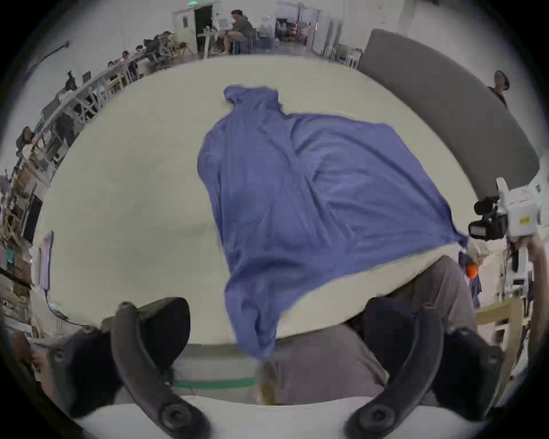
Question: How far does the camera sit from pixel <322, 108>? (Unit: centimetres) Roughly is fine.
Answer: 39 cm

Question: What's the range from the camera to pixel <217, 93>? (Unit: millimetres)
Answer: 389 mm

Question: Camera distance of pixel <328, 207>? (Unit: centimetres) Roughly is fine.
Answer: 25 cm

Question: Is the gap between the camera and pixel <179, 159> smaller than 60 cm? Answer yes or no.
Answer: yes

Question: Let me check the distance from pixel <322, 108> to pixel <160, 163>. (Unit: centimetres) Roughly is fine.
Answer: 44 cm

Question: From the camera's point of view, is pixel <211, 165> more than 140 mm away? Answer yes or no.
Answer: yes

